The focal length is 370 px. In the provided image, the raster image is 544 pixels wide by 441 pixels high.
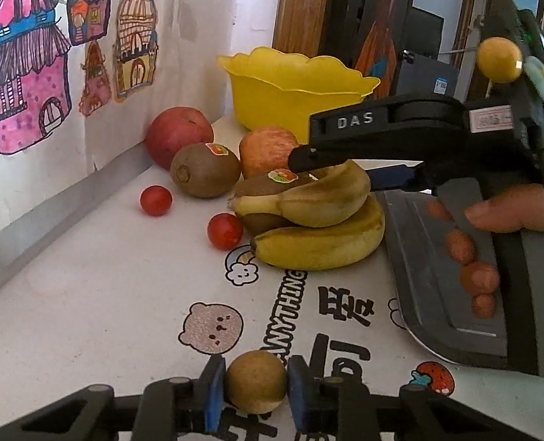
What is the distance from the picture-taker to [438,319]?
0.735ft

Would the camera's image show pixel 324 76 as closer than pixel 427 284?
No

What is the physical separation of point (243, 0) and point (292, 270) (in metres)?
0.512

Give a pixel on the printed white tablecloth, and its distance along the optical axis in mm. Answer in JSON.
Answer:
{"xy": [103, 308], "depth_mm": 189}

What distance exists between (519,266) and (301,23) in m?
0.531

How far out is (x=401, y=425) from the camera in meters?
0.079

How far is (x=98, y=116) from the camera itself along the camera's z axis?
263 mm

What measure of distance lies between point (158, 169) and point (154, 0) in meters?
0.180

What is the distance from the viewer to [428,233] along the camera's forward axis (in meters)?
0.338

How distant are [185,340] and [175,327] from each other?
11 millimetres

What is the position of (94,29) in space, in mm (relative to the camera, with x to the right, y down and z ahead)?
(-130, -150, 228)

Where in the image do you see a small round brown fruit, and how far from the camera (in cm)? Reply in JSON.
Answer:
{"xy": [255, 380], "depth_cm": 12.5}

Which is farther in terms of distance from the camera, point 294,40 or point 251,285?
point 294,40

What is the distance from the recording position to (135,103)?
32.3cm

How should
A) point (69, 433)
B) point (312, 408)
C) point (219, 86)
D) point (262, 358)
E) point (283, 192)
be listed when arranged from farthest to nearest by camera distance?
point (219, 86) > point (283, 192) > point (262, 358) > point (312, 408) > point (69, 433)

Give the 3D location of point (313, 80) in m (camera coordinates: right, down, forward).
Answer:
(0.068, -0.233, 0.573)

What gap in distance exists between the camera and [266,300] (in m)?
0.219

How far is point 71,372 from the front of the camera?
14.7 centimetres

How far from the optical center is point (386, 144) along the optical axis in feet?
0.615
